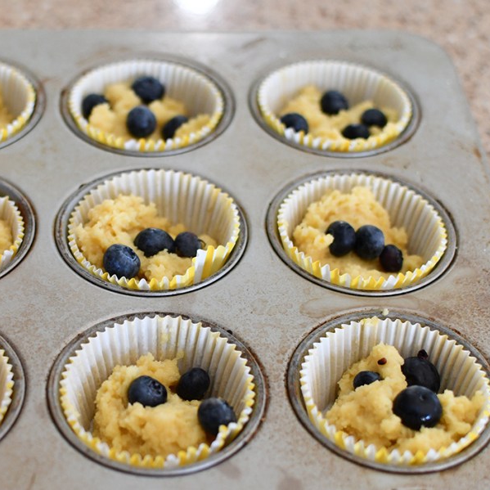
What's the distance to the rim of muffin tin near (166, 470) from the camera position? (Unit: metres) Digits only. 0.379
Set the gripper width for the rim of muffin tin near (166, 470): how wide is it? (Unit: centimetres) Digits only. 7.1
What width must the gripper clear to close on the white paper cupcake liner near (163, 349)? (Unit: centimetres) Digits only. 6.7
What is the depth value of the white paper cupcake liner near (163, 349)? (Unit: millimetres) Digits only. 430
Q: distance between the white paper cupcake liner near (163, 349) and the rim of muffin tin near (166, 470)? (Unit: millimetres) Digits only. 61
